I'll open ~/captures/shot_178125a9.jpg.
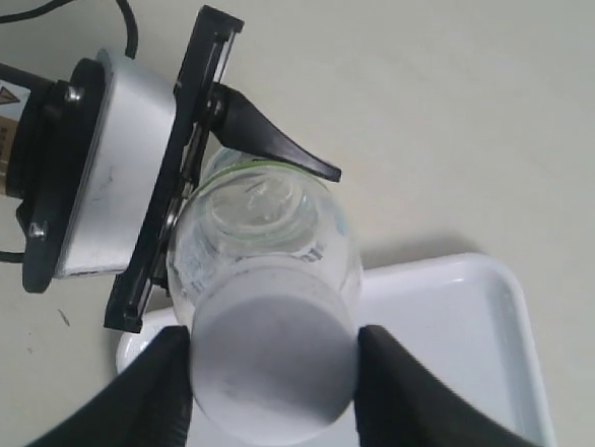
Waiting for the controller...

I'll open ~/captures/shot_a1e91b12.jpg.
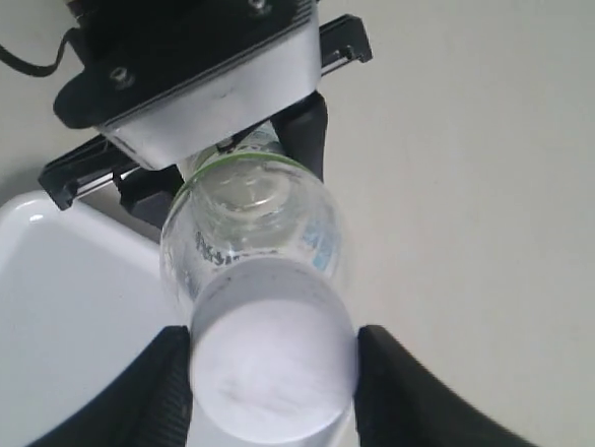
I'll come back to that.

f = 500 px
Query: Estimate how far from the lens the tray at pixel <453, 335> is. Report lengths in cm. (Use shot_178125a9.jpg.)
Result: 32 centimeters
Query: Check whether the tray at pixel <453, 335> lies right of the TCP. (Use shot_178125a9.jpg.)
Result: yes
